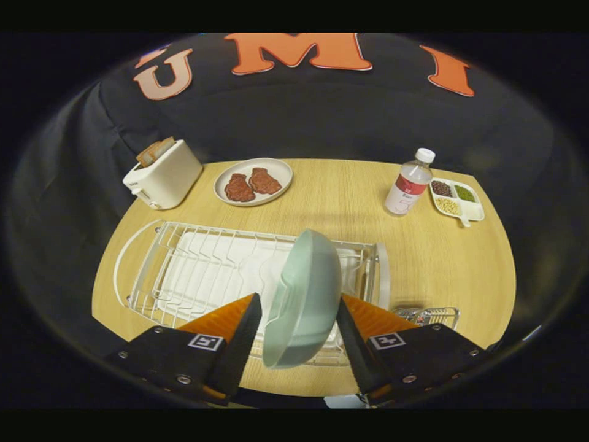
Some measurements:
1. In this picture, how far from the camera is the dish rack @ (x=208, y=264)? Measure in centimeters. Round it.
Around 37 cm.
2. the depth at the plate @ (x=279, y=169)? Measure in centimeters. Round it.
Around 49 cm.
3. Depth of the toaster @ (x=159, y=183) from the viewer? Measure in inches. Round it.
Around 16 in.
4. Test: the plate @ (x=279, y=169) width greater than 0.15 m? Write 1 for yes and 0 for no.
1
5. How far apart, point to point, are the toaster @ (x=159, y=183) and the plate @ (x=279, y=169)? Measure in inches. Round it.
Around 12 in.
